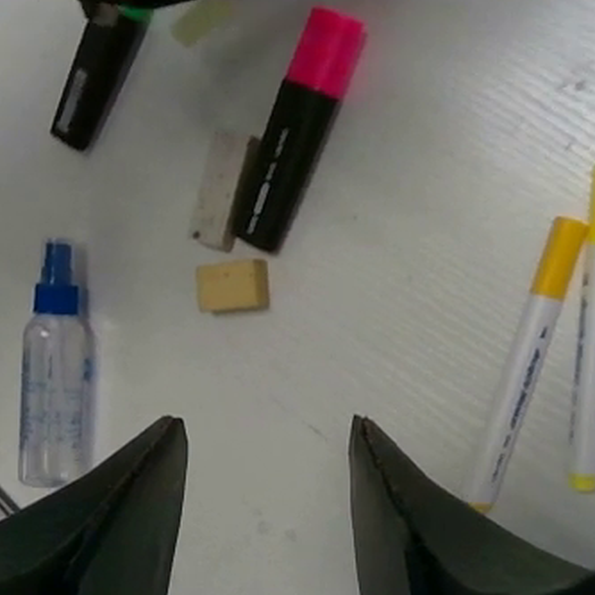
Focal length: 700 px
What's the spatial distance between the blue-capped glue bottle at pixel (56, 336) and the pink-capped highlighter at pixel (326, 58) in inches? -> 7.5 inches.
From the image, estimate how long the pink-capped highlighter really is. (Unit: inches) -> 4.1 inches.
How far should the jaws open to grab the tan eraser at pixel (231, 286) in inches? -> 0.9 inches.
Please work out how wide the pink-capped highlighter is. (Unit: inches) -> 1.0 inches.
